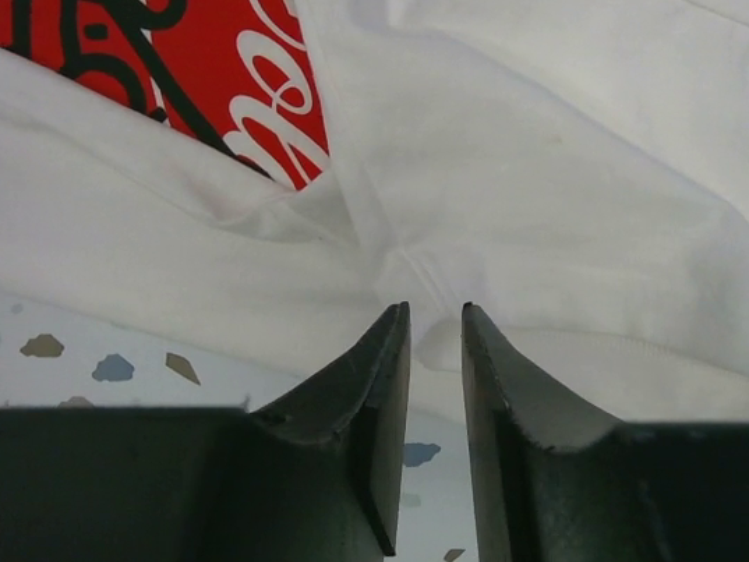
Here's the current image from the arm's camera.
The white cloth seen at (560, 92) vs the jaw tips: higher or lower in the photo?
Higher
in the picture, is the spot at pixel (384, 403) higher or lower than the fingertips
Lower
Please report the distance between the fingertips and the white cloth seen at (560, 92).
Approximately 11.3cm
